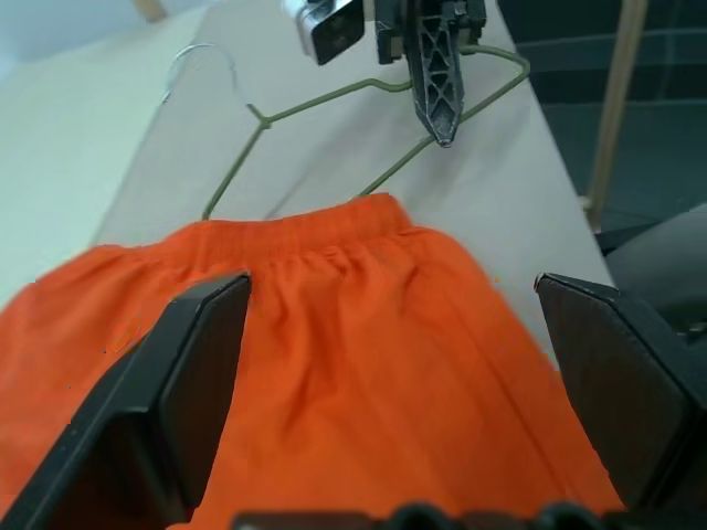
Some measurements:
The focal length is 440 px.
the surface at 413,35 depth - 24 cm.
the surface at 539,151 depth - 29 cm.
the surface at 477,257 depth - 26 cm.
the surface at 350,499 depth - 18 cm.
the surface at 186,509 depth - 7 cm.
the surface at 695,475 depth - 6 cm.
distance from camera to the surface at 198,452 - 7 cm.
